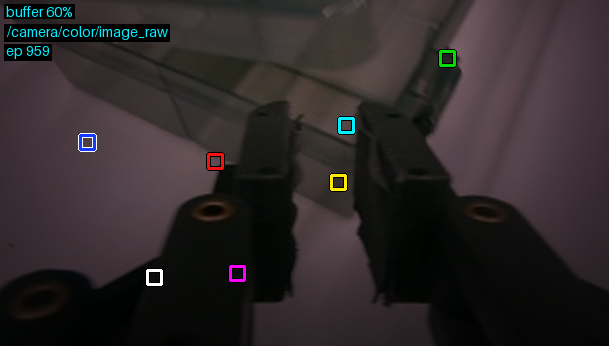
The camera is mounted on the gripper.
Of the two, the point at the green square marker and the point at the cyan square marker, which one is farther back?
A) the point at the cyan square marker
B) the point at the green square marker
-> A
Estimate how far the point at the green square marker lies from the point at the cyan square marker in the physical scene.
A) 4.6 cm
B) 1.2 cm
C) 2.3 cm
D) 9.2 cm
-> A
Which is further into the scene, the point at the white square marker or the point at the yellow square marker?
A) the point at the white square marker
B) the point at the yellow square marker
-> B
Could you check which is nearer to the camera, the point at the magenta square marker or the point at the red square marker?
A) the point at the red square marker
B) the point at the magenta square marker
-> B
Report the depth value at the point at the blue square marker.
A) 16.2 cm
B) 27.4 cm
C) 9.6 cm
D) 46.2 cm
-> A
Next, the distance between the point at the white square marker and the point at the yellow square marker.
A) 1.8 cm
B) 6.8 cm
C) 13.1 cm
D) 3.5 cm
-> B
